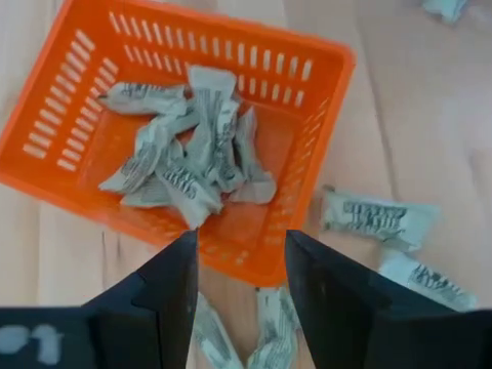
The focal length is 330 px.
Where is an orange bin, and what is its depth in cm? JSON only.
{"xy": [120, 40], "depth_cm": 20.2}
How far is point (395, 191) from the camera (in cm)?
18.8
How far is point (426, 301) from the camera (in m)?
0.06
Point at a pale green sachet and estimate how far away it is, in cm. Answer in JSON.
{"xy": [388, 220], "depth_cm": 17.7}
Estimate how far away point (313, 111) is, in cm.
18.3
